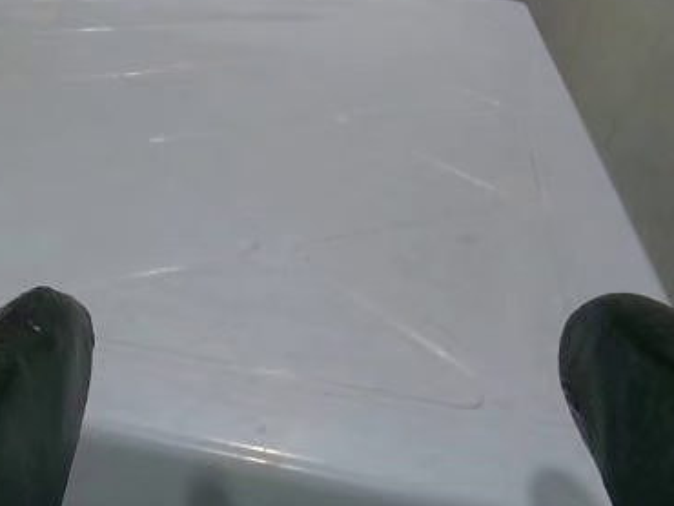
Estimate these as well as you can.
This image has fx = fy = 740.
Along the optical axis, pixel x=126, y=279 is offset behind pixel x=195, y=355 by three centimetres.
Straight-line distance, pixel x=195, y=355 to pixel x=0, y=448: twelve centimetres.
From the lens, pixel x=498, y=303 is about twenty-four centimetres away.
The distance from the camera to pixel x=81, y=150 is thirty-one centimetres.
